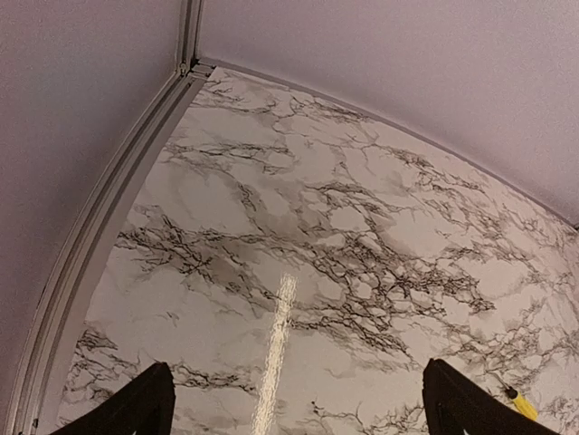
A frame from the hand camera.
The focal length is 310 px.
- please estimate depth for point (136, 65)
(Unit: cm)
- 35.6 cm
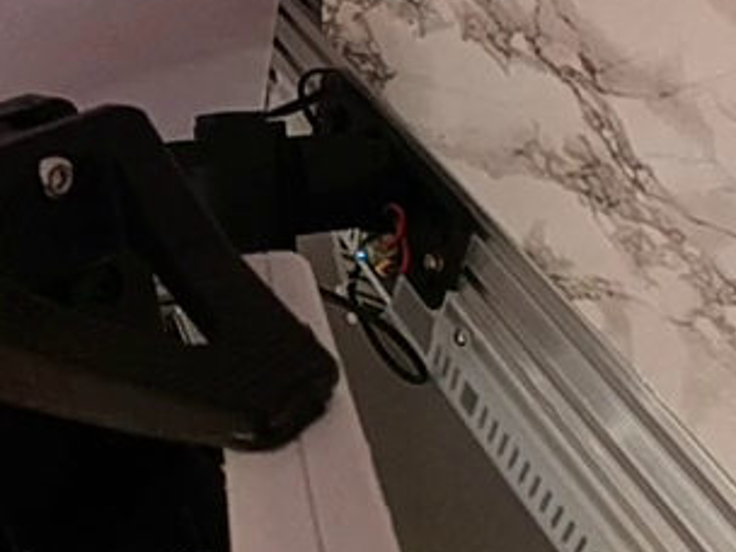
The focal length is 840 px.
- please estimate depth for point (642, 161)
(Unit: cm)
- 33.7 cm
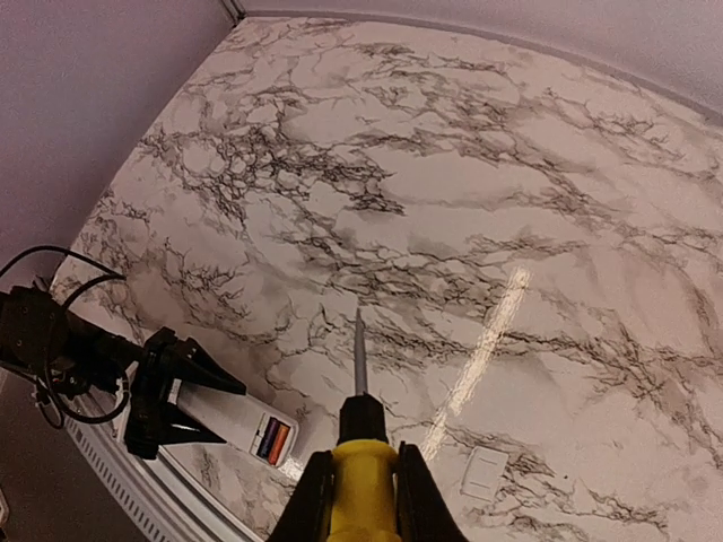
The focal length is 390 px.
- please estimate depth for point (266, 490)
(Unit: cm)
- 35.6 cm
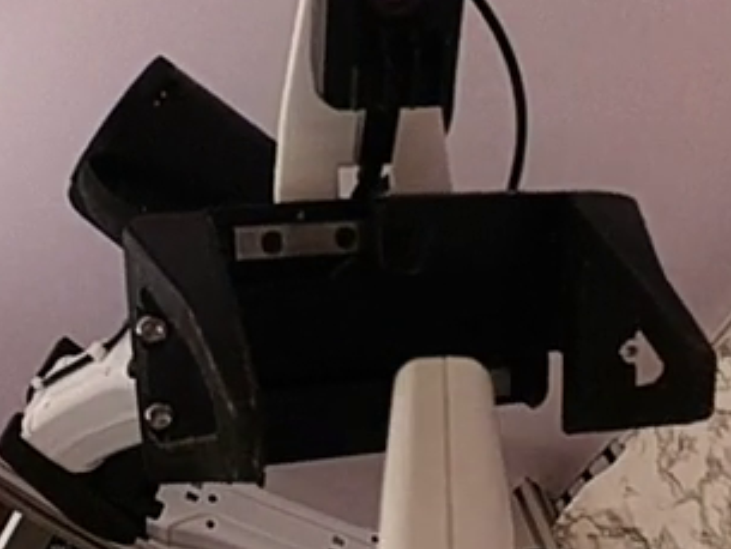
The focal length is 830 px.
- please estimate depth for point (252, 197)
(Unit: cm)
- 28.7 cm
